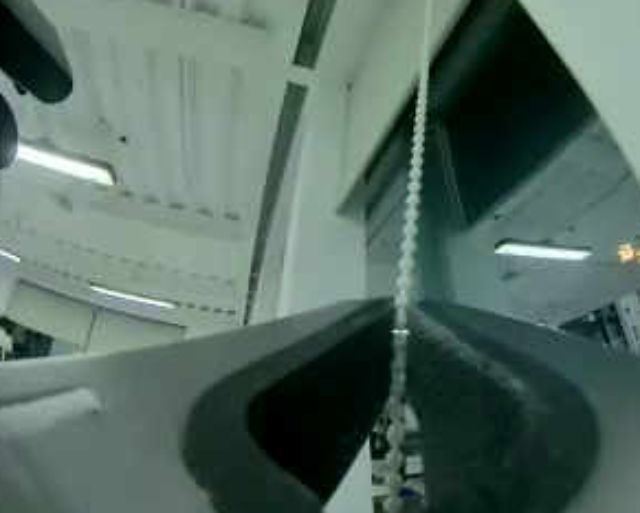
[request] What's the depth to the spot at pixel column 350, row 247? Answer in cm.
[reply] ~87.9 cm
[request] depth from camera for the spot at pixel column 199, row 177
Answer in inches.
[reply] ~90.0 in
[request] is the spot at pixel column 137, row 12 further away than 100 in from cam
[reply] no
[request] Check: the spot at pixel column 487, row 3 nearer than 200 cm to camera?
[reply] yes
